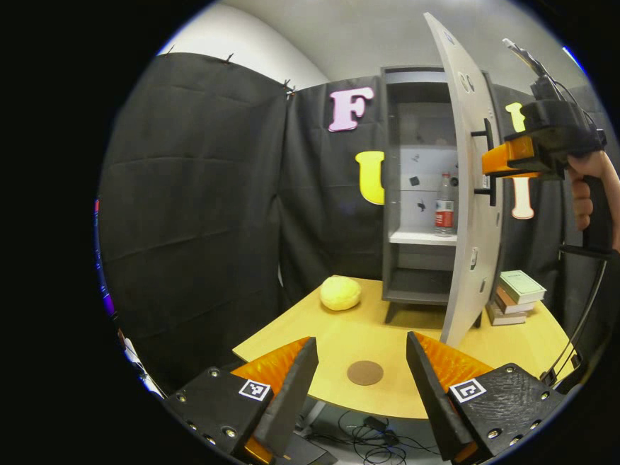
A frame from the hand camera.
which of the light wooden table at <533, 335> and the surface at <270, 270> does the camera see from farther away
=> The more distant is the surface at <270, 270>.
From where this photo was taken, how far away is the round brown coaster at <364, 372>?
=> The depth is 47.6 cm.
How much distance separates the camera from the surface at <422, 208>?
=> 81.7 cm.
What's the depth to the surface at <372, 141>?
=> The camera is 106.0 cm from the surface at <372, 141>.
